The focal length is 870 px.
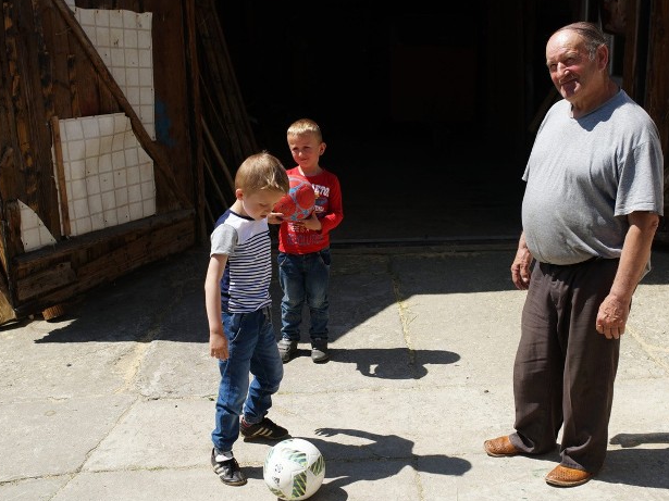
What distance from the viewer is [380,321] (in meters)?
5.95

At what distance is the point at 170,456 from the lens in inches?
165

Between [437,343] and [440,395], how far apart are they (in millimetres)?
783

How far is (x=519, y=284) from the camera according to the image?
4144 millimetres

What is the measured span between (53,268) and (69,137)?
3.03 ft

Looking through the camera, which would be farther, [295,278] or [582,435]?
[295,278]

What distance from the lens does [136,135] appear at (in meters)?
6.78

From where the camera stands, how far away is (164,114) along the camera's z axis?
7183 mm

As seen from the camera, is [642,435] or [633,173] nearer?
[633,173]

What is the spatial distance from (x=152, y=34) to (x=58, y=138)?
1.44 metres

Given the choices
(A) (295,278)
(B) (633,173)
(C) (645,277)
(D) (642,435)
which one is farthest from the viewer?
(C) (645,277)

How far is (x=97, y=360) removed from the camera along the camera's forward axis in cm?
549

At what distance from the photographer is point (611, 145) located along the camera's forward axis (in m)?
3.43

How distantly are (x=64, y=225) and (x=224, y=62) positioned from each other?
10.4 feet

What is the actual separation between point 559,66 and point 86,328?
3840 mm

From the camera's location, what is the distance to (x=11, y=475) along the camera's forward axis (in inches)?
162

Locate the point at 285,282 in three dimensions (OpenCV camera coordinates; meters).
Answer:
(-0.29, 0.19, 5.20)

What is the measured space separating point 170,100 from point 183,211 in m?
0.93

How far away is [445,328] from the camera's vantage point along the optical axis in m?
5.78

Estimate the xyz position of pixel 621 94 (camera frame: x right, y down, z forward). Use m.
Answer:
(1.18, -0.64, 3.56)

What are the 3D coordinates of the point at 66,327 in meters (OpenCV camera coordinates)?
(-1.85, 0.54, 6.04)

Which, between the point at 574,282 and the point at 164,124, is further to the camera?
the point at 164,124

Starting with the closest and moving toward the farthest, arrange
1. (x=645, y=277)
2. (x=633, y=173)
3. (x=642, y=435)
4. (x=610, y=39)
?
1. (x=633, y=173)
2. (x=642, y=435)
3. (x=645, y=277)
4. (x=610, y=39)
